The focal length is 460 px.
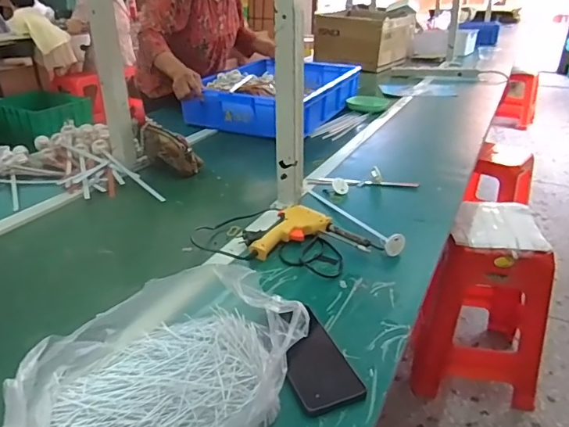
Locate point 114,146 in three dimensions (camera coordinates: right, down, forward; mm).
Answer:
(-415, -163, 1132)

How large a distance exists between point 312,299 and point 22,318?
0.419 m

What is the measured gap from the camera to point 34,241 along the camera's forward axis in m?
0.855

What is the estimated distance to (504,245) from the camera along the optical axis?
1.316 metres

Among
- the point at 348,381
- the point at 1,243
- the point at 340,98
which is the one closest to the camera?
the point at 348,381

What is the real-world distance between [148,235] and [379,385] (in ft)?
1.734

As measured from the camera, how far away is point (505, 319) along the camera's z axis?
1.711m

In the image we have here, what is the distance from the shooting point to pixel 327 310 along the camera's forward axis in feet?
2.167

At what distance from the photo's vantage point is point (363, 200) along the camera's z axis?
1.024 m

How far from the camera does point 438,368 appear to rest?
1440mm

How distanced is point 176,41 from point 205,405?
147.7 centimetres

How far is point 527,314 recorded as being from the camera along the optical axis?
1.327 m

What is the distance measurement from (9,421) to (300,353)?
30.4 cm

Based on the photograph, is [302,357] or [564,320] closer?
[302,357]

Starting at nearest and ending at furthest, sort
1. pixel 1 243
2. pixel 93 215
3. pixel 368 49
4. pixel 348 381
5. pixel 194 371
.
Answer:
1. pixel 194 371
2. pixel 348 381
3. pixel 1 243
4. pixel 93 215
5. pixel 368 49

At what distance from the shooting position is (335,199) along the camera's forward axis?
101.1 cm

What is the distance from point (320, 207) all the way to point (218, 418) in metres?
0.597

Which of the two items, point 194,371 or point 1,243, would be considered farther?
point 1,243

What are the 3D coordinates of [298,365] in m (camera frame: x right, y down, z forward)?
(0.016, 0.179, 0.547)

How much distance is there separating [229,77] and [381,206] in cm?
84.9

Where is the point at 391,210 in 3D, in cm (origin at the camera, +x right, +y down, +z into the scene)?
(22.5, -0.6, 97.8)

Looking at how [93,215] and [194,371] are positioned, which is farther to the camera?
[93,215]

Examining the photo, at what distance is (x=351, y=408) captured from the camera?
511mm
